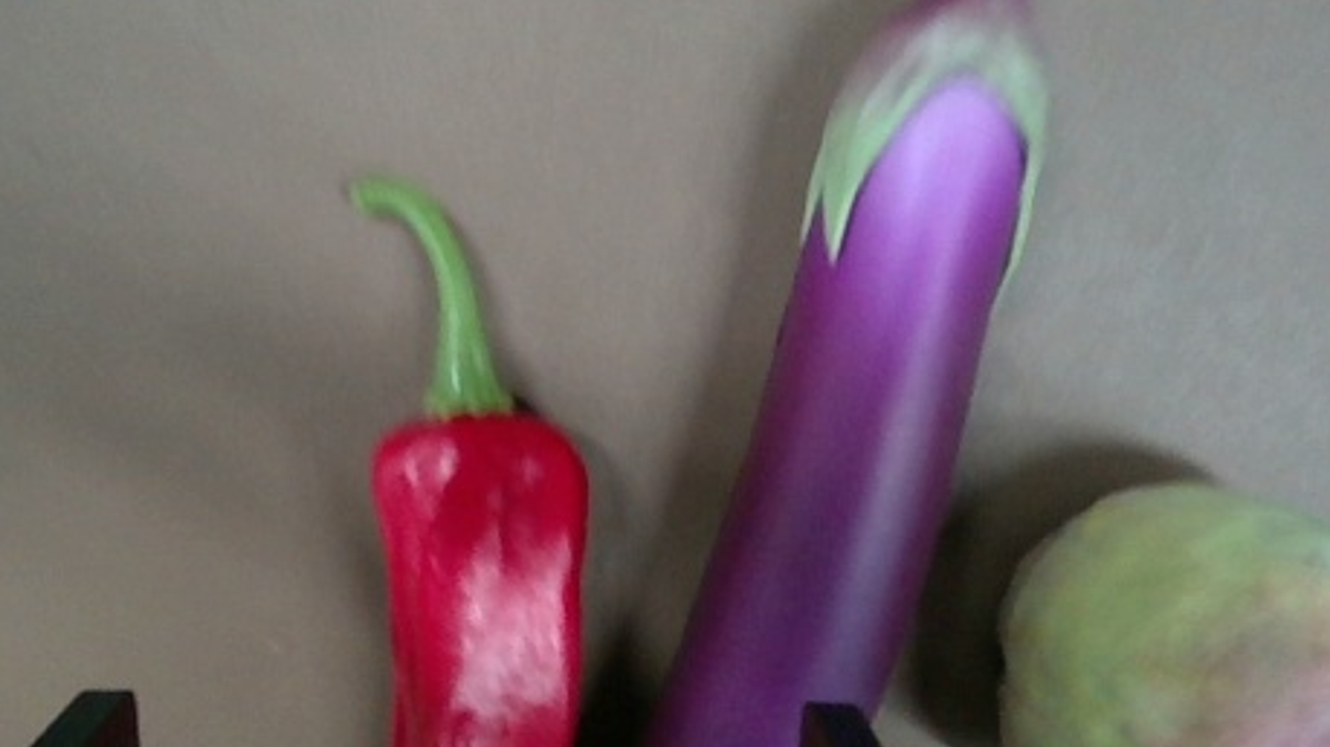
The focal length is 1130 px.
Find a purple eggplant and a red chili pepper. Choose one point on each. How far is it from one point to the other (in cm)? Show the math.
Purple eggplant: at (922, 183), depth ≈ 18.7 cm
Red chili pepper: at (479, 487), depth ≈ 20.6 cm
Gap across the image ≈ 9.2 cm
Depth gap = 20.6 - 18.7 = 1.9 cm
Distance = √(gap across the image² + depth gap²) = √(9.2² + 1.9²) = 9.4 cm
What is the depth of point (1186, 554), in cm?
19.7
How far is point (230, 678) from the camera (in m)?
0.251
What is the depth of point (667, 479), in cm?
23.8
